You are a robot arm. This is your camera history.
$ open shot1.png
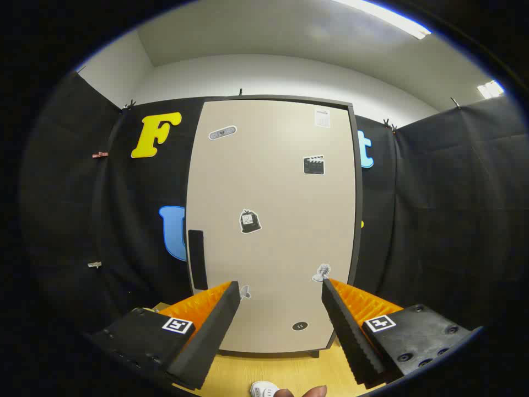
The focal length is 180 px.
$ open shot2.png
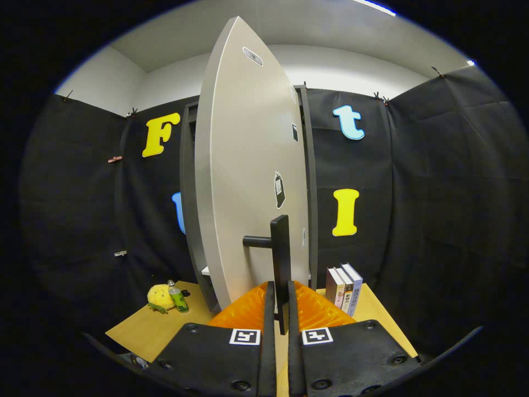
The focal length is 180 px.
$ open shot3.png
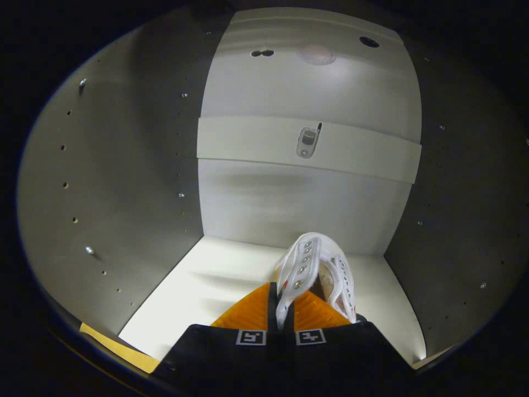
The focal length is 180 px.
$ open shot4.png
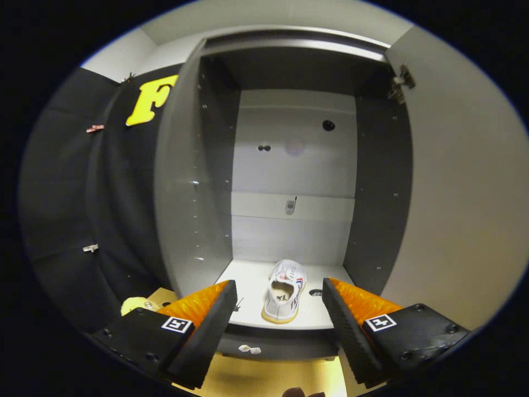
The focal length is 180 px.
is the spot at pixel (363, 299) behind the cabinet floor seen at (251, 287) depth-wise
no

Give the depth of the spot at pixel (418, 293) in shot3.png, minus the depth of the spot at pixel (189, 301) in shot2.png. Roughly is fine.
-0.56 m

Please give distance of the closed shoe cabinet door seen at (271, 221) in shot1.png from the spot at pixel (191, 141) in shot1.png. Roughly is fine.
approximately 0.69 m

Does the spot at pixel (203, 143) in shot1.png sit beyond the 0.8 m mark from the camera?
no

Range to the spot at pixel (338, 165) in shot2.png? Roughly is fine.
approximately 0.89 m

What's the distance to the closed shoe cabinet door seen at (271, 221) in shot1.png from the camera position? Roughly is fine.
approximately 0.34 m

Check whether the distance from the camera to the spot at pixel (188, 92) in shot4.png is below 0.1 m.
no

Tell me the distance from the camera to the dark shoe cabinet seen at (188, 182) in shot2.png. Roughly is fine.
approximately 0.48 m

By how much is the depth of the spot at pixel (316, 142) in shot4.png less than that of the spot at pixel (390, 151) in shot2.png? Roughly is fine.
0.40 m

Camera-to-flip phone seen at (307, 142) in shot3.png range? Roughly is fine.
approximately 0.22 m

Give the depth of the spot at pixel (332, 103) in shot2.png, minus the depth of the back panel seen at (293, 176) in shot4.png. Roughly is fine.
0.40 m

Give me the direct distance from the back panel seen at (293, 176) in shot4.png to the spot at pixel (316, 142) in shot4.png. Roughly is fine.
approximately 0.12 m

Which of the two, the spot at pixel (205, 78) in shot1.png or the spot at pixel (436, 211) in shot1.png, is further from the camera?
the spot at pixel (205, 78) in shot1.png

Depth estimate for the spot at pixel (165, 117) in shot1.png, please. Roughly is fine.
approximately 0.77 m

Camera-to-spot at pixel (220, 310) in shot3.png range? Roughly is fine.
approximately 0.16 m

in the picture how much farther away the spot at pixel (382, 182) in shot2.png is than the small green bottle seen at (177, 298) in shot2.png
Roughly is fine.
approximately 0.30 m

